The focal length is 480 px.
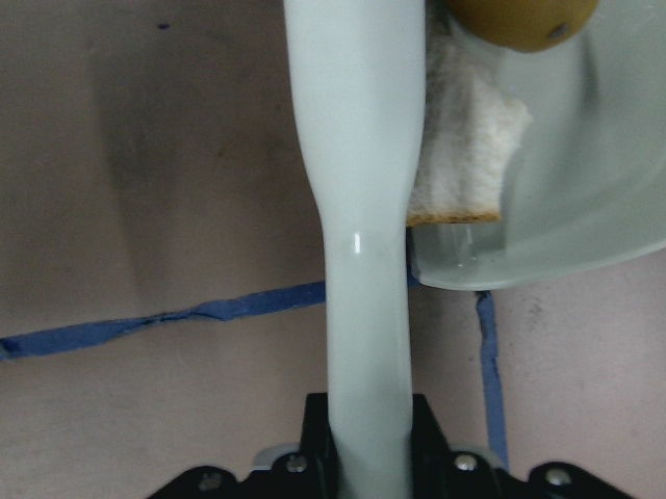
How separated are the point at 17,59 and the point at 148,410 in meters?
0.149

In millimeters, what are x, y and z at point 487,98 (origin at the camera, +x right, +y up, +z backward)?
(59, 60, -189)

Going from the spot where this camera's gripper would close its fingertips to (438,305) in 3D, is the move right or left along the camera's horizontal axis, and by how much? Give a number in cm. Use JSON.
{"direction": "right", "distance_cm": 3.7}

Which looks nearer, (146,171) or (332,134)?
(332,134)

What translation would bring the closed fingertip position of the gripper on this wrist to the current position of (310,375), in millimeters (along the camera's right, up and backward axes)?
(-24, 1, -59)

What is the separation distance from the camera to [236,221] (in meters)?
0.207

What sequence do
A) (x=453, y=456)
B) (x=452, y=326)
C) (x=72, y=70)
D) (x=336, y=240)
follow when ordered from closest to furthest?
(x=453, y=456), (x=336, y=240), (x=72, y=70), (x=452, y=326)

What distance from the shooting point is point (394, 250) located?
0.136 metres

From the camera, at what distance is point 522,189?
9.11 inches

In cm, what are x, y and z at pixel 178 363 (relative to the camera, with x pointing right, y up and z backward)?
(-6.7, -4.8, -20.6)

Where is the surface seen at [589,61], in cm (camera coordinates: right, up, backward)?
(12.3, 9.2, -23.4)

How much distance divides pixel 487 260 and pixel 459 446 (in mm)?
88

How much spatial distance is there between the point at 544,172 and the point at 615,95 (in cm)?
5.3

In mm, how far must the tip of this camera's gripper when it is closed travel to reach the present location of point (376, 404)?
34

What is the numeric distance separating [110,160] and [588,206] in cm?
22.1

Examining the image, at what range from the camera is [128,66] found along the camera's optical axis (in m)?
0.192

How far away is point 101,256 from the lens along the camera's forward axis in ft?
0.644

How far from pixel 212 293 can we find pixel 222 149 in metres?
0.061

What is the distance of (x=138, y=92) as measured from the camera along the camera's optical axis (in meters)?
0.193

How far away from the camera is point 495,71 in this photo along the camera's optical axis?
0.224 meters

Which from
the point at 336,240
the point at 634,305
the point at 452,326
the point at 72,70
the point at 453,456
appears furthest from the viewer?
the point at 634,305

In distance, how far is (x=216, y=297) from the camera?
0.208 meters

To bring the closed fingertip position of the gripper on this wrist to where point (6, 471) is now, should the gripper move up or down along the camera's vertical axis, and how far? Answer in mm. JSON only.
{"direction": "down", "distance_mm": 31}

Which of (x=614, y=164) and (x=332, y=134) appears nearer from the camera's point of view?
(x=332, y=134)

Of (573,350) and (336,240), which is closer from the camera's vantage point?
(336,240)

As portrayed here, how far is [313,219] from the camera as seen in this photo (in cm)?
21.5

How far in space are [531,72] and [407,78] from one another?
126 millimetres
